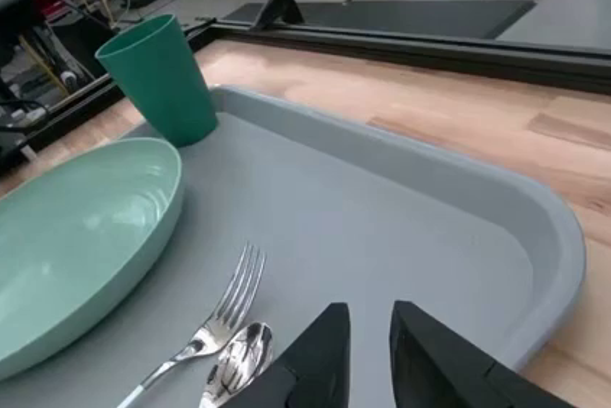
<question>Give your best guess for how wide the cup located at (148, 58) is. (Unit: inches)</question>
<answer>2.6 inches</answer>
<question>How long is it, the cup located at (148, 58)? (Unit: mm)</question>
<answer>116 millimetres</answer>
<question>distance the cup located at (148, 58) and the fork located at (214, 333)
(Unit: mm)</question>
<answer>256 millimetres</answer>
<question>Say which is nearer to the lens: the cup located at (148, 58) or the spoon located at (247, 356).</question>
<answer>The spoon</answer>
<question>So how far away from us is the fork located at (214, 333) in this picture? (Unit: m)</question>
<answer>0.264 metres</answer>
